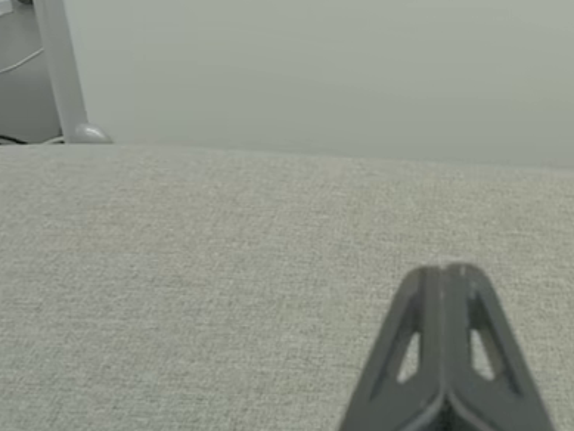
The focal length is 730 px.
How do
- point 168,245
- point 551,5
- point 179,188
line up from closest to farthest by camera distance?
point 168,245
point 179,188
point 551,5

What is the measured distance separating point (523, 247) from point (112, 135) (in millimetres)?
526

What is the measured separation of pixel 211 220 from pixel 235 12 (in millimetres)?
337

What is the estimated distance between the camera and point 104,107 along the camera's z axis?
2.500ft

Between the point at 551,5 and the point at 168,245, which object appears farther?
the point at 551,5

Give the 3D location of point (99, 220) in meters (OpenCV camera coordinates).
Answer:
(-0.096, 0.003, 0.400)

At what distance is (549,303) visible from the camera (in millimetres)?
312

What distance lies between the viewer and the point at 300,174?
17.57 inches

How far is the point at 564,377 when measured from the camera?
27.3cm

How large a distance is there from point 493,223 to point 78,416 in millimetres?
222

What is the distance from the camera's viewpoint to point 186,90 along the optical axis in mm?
729

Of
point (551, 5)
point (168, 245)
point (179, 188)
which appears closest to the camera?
point (168, 245)

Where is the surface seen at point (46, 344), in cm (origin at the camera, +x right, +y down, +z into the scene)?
(-9.8, 5.4, 31.6)

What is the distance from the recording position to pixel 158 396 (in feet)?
0.93

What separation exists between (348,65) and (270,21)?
0.263 ft

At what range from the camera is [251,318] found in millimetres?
318

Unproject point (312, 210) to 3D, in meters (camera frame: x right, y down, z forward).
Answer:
(0.014, -0.003, 0.396)

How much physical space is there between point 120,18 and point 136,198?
338mm

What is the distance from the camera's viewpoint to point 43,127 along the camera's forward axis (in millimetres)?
1353

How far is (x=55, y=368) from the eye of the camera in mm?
303

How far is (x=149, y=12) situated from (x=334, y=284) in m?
0.44

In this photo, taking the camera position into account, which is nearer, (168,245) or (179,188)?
(168,245)
